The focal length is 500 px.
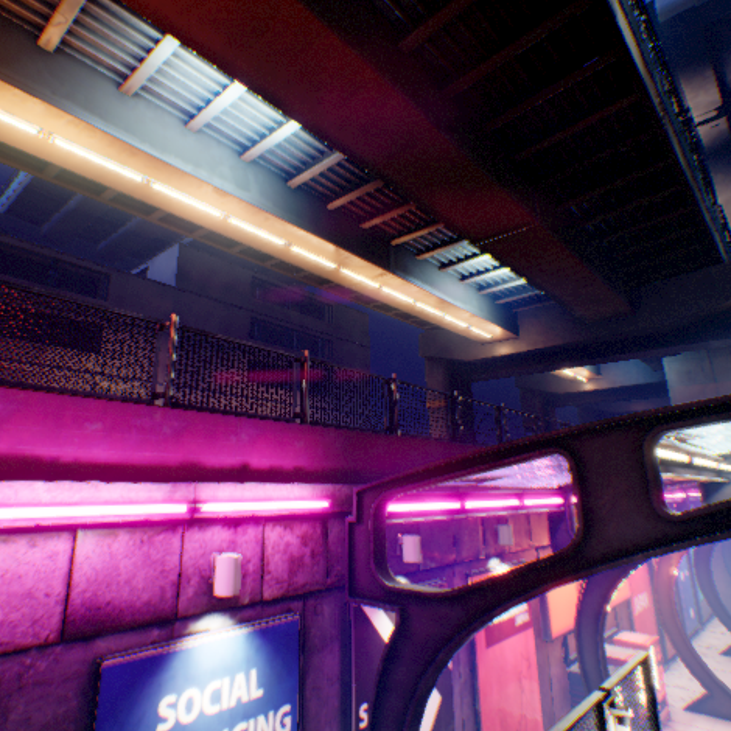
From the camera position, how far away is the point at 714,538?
4.47 meters

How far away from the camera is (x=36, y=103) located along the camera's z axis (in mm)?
9533

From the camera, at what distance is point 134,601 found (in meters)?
5.15

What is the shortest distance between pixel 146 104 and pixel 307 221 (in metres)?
5.57

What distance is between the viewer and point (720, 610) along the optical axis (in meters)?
21.7

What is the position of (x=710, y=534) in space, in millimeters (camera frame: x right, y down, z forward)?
(2848, 1390, 4523)

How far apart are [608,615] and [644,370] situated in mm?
23946

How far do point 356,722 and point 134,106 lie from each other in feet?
42.6

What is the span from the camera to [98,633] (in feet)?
16.0

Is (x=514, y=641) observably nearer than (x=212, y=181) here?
Yes

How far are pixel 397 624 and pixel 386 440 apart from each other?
3353mm

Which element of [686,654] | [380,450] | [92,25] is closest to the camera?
[380,450]

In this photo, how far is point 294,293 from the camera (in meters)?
37.5

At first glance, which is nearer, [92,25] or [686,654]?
[92,25]

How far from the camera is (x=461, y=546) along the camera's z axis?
10.3 m

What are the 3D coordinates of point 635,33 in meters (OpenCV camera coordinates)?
(6.56, -8.19, 12.46)

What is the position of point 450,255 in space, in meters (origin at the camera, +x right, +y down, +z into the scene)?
(3.42, -4.62, 20.86)

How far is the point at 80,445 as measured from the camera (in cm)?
496

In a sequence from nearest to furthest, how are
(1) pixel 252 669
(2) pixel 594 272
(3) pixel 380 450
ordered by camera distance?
(1) pixel 252 669 < (3) pixel 380 450 < (2) pixel 594 272

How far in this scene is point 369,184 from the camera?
49.4 ft

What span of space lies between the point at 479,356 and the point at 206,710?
967 inches

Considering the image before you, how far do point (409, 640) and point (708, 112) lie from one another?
3871 cm

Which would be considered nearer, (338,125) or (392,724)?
(392,724)
